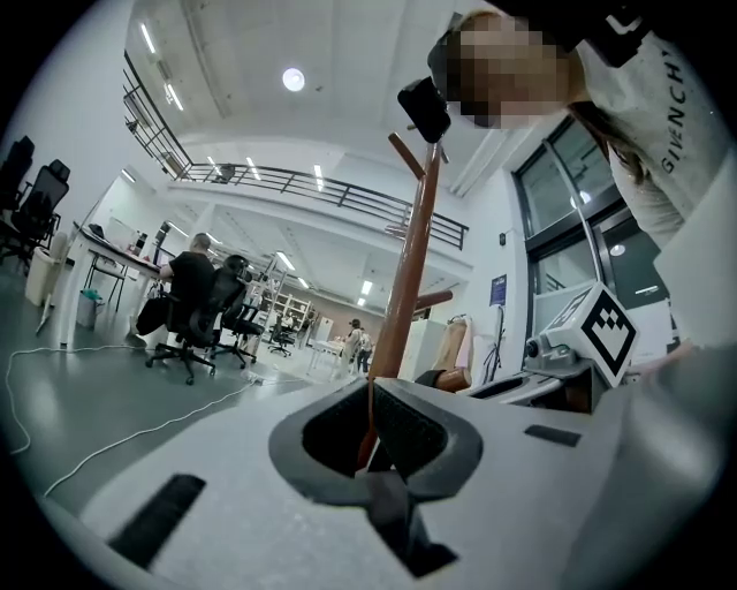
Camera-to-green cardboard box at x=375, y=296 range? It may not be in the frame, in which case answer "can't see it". can't see it
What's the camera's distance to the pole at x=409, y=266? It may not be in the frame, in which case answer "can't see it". 0.6 ft.
